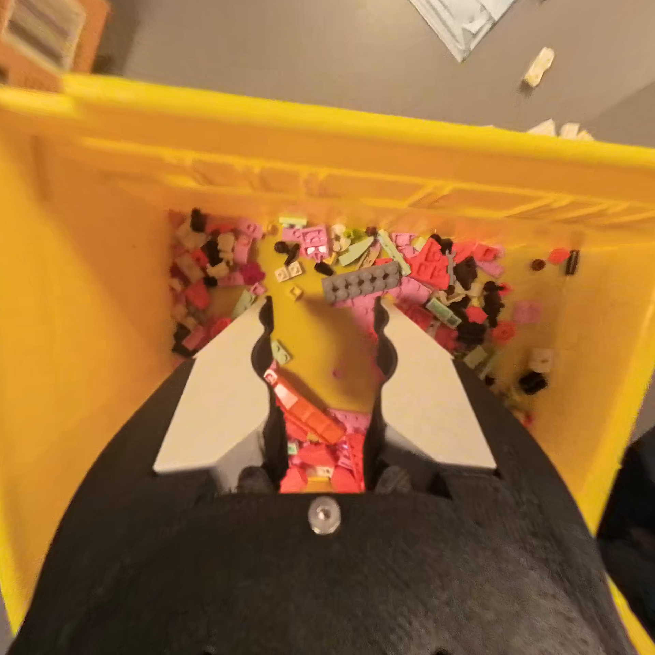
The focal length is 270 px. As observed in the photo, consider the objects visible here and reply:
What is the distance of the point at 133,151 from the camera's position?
3.67 inches

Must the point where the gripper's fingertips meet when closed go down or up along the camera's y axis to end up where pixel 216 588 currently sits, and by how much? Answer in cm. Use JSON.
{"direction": "down", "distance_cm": 5.5}

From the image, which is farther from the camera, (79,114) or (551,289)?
(551,289)

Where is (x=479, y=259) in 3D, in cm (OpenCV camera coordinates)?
(9.6, -4.3, 17.3)

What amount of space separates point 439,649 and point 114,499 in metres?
0.062

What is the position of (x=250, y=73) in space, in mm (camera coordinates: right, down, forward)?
(-43, -142, 154)

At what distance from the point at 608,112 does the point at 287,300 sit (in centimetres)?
22.9

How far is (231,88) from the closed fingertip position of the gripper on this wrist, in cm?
13.1

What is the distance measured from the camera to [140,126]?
7.9 cm

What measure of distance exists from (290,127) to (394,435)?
8.5 cm

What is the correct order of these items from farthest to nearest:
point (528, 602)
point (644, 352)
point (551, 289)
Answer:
1. point (551, 289)
2. point (644, 352)
3. point (528, 602)

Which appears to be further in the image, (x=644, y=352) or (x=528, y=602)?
(x=644, y=352)

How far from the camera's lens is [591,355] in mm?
172

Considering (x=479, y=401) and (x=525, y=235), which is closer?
(x=479, y=401)

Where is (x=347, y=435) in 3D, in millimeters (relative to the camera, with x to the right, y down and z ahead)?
(14, 76, 193)

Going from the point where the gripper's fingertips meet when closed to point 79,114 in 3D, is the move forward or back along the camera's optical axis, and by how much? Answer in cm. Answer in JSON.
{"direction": "back", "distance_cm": 7.8}

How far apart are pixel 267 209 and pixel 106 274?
0.081 meters

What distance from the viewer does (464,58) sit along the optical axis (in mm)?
158

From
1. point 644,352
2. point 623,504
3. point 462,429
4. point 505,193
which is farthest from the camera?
point 623,504

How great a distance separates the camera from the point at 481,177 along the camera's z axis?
0.308 ft

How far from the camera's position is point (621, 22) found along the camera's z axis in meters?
0.158

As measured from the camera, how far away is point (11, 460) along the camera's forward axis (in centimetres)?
9.3

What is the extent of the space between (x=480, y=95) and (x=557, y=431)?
0.220m

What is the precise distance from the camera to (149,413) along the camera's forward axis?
0.240 feet

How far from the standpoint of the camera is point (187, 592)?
0.041 metres

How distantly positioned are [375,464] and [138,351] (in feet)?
0.498

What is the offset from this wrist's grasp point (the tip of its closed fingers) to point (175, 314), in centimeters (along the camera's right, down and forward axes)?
(-9.4, 0.7, 1.9)
